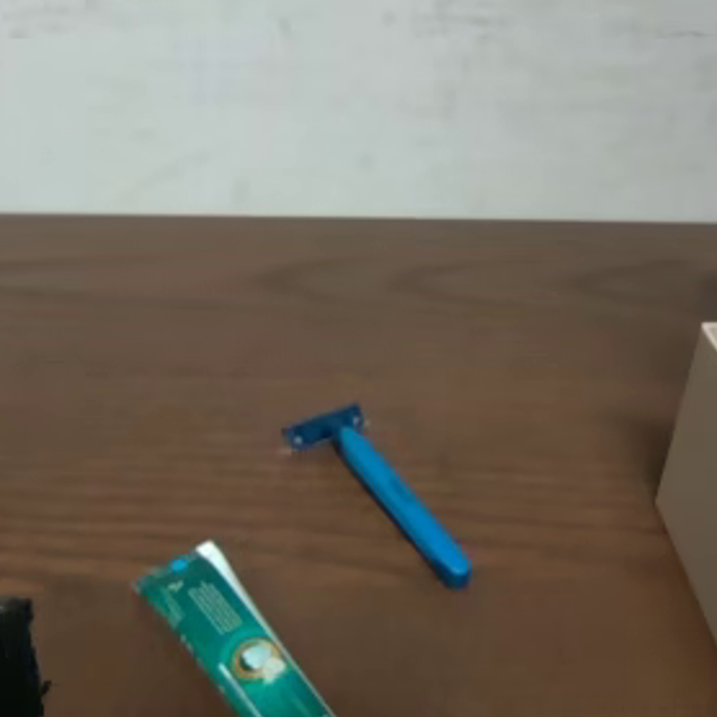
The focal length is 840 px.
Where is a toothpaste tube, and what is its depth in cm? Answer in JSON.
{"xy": [194, 594], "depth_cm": 29.8}
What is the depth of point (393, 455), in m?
0.39
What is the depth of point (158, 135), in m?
0.58
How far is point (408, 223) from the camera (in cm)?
61.4
